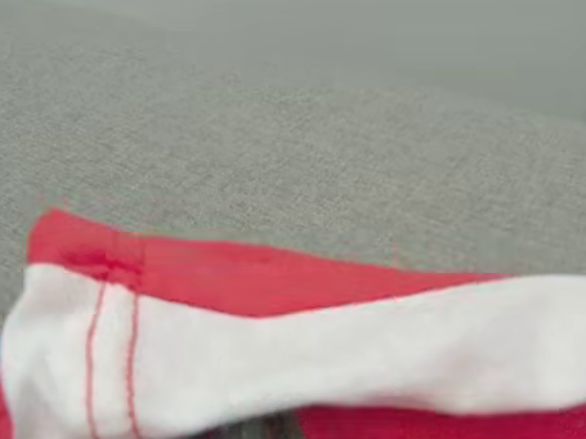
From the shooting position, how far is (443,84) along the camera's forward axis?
26.27 inches

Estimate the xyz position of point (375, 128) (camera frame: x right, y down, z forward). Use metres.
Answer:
(0.031, -0.034, 0.265)

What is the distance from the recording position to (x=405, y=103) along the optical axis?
284 millimetres

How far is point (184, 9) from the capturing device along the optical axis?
785 millimetres

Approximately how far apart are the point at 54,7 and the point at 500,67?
0.406 m

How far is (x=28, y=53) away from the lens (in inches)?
13.13

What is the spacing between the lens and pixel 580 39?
0.586 metres

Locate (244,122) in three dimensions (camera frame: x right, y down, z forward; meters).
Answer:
(-0.020, -0.038, 0.268)

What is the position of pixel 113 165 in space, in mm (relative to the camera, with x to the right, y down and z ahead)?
(-67, -20, 241)

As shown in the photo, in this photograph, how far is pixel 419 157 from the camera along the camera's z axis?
245 millimetres

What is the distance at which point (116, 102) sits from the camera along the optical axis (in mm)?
286

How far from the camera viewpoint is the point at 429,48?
65.7 cm

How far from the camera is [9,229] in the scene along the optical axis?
0.211 metres

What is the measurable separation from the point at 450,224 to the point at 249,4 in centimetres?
58.1
